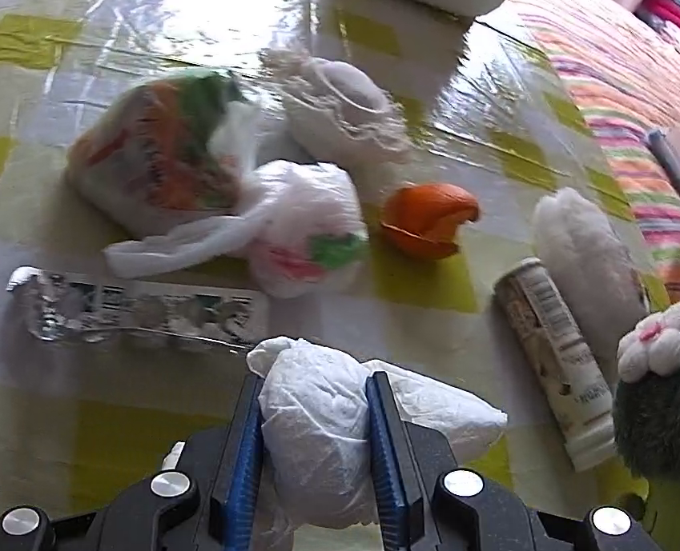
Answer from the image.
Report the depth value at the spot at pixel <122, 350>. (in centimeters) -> 15.7 centimetres
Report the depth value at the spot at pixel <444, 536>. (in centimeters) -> 7.1 centimetres
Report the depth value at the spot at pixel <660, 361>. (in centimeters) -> 12.7 centimetres
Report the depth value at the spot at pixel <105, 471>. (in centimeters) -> 13.3 centimetres
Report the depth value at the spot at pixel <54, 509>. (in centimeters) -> 12.0 centimetres
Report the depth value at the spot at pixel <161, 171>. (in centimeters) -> 15.6 centimetres
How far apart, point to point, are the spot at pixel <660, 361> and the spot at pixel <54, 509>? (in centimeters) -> 19.0 centimetres
